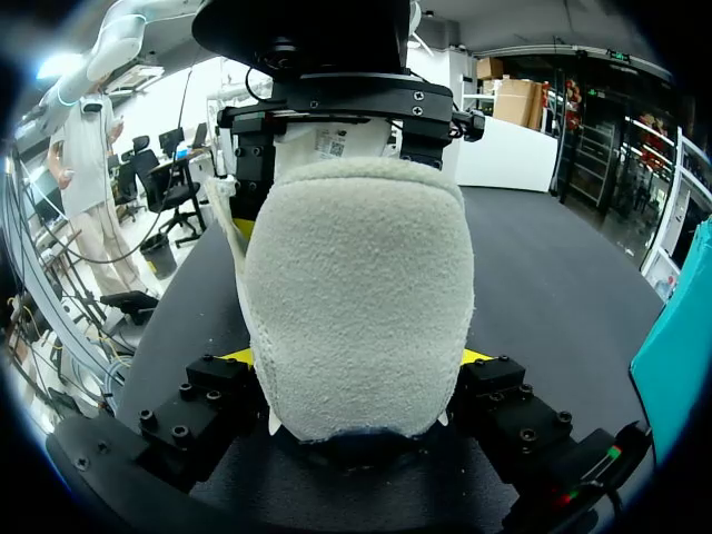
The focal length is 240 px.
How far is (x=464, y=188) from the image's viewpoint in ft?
1.277

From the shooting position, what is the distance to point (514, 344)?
0.431 ft

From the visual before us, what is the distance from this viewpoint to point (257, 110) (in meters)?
0.103

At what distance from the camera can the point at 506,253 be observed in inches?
8.73

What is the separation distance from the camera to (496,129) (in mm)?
331

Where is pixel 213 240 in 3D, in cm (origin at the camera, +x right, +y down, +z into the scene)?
(-18.0, -2.7, 25.3)

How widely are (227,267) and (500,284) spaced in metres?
0.257

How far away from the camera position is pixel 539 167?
0.385 m

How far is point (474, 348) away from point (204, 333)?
0.628 ft

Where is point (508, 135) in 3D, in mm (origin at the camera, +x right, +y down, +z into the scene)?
(294, -248, 338)

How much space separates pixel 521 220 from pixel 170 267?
1.950 meters

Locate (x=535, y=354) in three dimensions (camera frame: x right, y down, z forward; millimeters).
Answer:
(125, 65, 121)

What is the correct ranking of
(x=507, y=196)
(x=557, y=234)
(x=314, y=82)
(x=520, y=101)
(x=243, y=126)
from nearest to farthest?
(x=314, y=82), (x=243, y=126), (x=557, y=234), (x=507, y=196), (x=520, y=101)

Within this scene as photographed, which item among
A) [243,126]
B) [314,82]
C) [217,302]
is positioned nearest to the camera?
[314,82]

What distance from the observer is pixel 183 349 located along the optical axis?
12.9 centimetres

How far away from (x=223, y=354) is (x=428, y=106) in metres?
0.187

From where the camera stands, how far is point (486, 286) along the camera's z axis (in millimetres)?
181

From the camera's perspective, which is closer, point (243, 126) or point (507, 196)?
point (243, 126)

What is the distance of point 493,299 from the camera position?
0.167 meters

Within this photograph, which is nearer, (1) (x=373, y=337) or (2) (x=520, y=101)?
(1) (x=373, y=337)

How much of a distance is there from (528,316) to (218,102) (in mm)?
2144

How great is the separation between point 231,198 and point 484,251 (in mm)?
232

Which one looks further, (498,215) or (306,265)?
(498,215)
